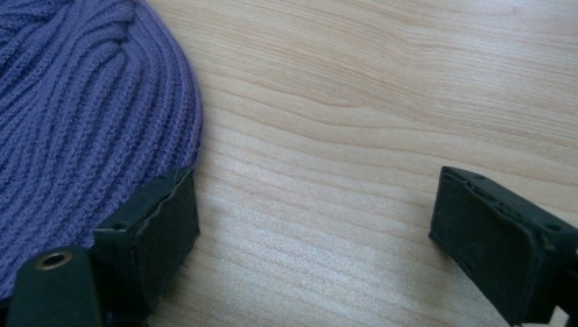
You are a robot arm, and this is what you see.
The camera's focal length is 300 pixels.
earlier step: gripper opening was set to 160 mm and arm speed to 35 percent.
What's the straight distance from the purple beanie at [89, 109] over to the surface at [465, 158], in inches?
5.4

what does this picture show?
it shows a purple-blue ribbed knit item on a light wood-grain surface, with the dark fingers of a gripper on either side.

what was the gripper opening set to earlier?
the gripper opening was set to 160 mm.

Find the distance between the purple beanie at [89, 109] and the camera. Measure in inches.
3.9

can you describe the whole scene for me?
a purple-blue ribbed knit item, which looks like a beanie, lies at the upper left on a light wood-grain surface. two dark gripper fingers reach in from the lower left and lower right, with the left one overlapping the knit. the rest of the surface in view is bare.

